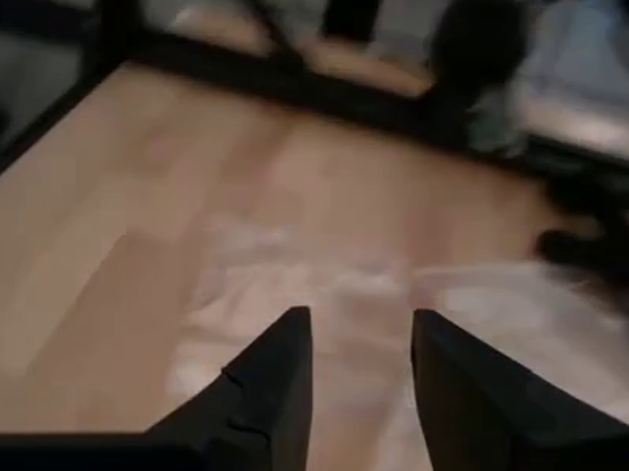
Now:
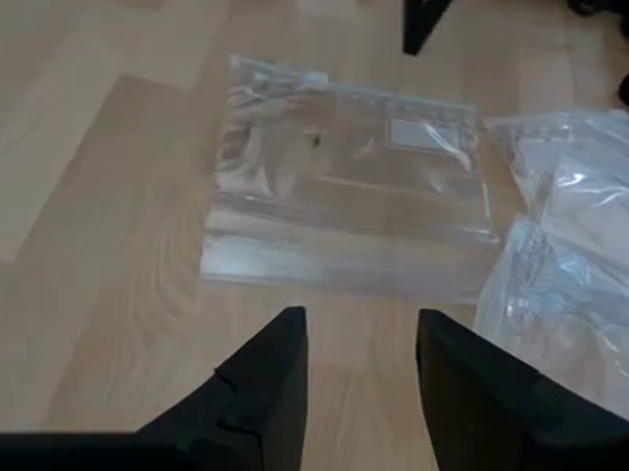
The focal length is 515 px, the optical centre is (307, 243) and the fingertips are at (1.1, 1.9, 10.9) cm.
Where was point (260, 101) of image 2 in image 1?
[231, 253]
